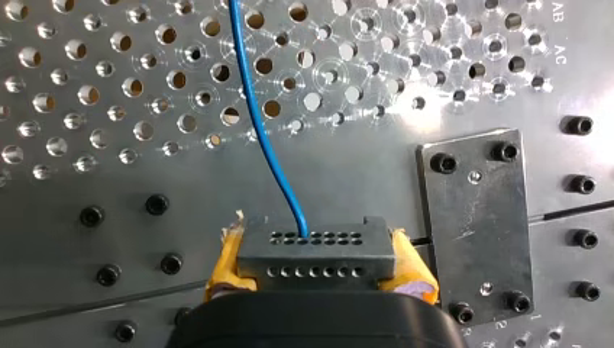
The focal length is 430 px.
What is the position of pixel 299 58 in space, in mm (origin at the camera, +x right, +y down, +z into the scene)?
(-5, -59, 203)

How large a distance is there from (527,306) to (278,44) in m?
0.183

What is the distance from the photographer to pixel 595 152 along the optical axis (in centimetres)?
22.5

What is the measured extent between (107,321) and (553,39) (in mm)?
259

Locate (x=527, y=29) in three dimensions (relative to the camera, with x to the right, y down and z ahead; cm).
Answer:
(10.5, -7.5, 21.0)

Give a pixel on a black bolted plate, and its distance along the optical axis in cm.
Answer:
(472,218), 22.1 cm

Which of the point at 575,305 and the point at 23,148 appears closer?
the point at 23,148

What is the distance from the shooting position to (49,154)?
20.1cm

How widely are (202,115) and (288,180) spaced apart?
0.168 ft

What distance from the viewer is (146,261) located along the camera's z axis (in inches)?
8.45

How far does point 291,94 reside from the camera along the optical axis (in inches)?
8.10

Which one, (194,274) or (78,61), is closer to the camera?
(78,61)

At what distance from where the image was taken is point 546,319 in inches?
9.48

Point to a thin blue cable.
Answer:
(264, 138)

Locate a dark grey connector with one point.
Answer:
(314, 251)

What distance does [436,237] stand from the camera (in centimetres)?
22.2

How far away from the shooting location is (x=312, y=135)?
210 mm

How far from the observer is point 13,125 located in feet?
0.648

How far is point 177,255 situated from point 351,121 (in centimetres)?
10.7
